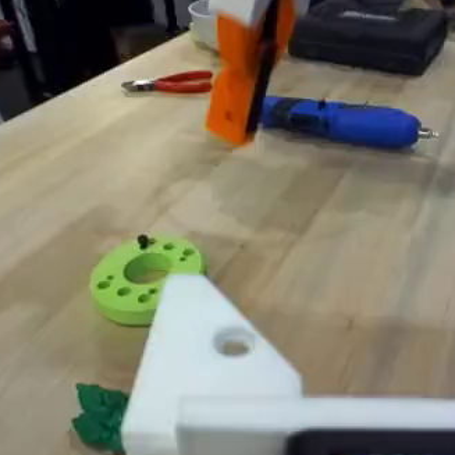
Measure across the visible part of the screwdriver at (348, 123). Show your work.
Real size ≈ 4.3 cm
Opposite edges: (347, 142), (351, 104)
Apparent size = sqrt((351 - 347)^2 + (142 - 104)^2) = 38 px
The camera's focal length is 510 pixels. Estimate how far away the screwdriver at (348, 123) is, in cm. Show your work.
Depth = focal length * real size / apparent size = 510 * 4.3 / 38 = 57.7 cm
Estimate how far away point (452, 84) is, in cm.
75.4
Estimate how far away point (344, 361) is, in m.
0.352
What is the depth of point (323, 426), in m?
0.101
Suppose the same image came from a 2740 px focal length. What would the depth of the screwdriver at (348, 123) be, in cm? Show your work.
Depth = focal length * real size / apparent size = 2740 * 4.3 / 38 = 310.1 cm
